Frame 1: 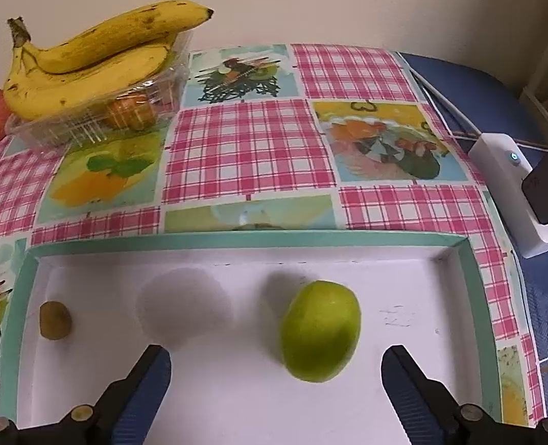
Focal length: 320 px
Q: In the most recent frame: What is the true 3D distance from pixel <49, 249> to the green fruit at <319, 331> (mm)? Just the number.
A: 177
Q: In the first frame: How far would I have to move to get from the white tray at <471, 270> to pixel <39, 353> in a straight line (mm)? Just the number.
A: 285
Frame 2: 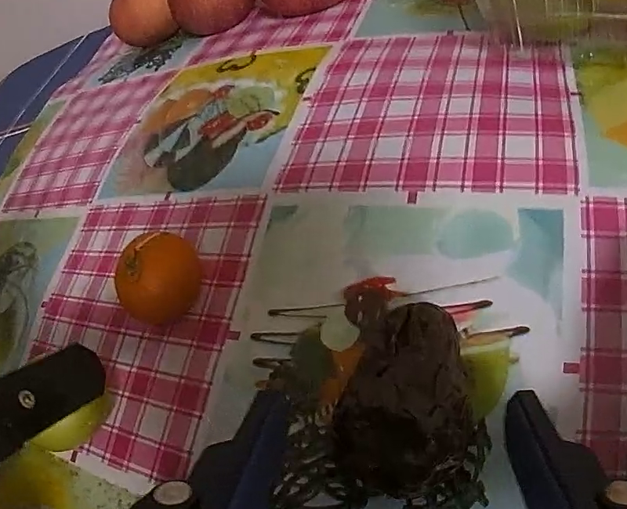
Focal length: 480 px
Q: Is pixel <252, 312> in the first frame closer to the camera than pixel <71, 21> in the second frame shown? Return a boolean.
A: True
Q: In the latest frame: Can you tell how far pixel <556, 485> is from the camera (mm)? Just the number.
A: 72
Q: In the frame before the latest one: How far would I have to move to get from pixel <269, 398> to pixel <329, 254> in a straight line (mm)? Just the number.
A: 89
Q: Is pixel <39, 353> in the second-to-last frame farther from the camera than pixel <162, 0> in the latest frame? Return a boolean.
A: False
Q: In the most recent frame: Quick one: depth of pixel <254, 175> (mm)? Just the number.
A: 213
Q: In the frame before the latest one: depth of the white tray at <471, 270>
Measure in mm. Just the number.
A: 160
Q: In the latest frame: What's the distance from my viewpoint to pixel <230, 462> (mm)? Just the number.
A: 85
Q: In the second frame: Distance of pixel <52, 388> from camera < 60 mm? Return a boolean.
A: False
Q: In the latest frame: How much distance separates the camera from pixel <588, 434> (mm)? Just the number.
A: 112
